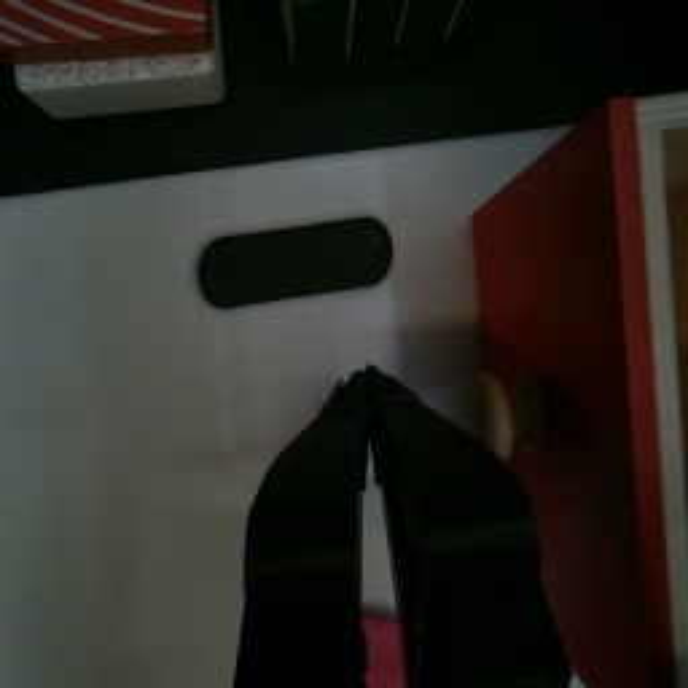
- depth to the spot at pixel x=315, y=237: 8 inches
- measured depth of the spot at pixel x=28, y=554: 8 inches
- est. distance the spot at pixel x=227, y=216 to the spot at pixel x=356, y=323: 3 inches
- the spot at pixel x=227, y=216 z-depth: 8 inches
